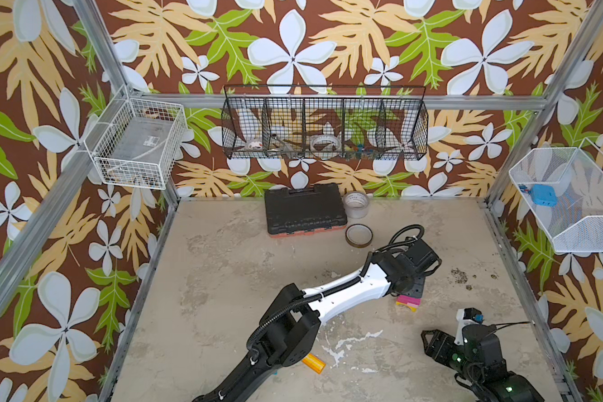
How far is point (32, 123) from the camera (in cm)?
62.9
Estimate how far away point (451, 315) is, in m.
0.945
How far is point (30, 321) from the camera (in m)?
0.622
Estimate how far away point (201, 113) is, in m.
0.996
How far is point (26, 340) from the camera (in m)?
0.613
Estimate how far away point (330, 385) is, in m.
0.823
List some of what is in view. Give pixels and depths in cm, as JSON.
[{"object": "orange cylinder block", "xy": [316, 365], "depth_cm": 84.6}, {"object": "yellow block", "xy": [412, 308], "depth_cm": 94.1}, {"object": "magenta wood block", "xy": [414, 302], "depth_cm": 91.4}, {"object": "white tape roll in basket", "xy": [318, 142], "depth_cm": 99.4}, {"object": "black tool case", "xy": [317, 208], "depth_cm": 115.4}, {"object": "brown tape roll", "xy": [357, 236], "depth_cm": 111.1}]
